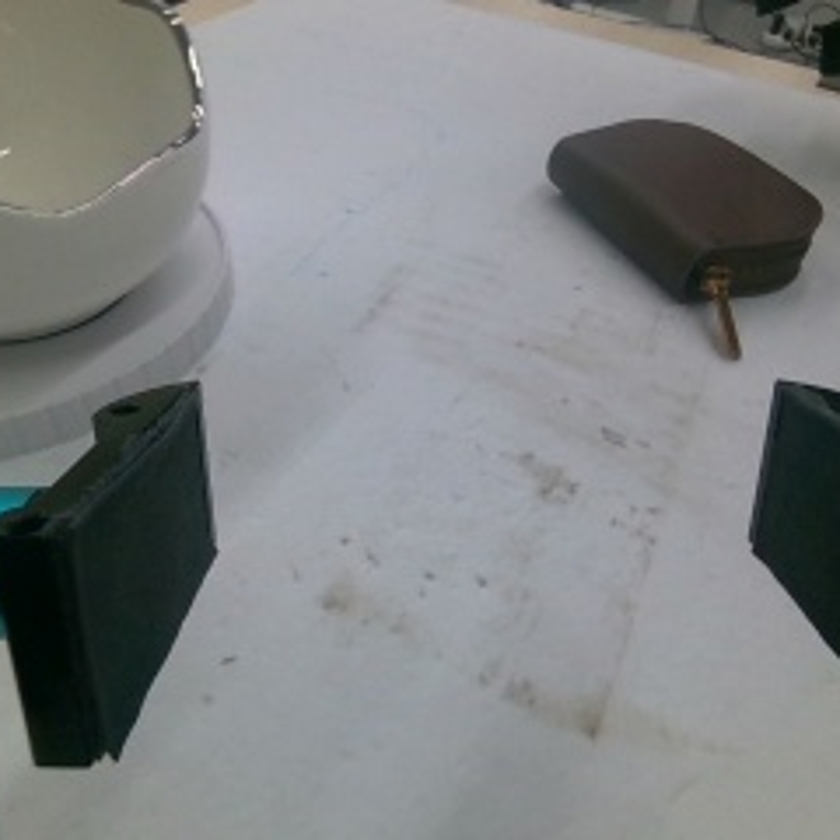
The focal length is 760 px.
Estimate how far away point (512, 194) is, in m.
0.36
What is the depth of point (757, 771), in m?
0.17
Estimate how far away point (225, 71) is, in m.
0.43
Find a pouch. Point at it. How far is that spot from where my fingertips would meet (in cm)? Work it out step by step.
Where the fingertips would meet: at (481, 470), depth ~ 11.4 cm
Pouch: at (687, 201), depth ~ 31.1 cm
Ahead = object depth - fingertip depth = 31.1 - 11.4 = 19.7 cm
Right of the fingertips ~ 10.1 cm
Down from the fingertips ~ -9.7 cm
Distance = sqrt(ahead**2 + right**2 + down**2) = sqrt(19.7**2 + 10.1**2 + (-9.7)**2) = 24.2 cm
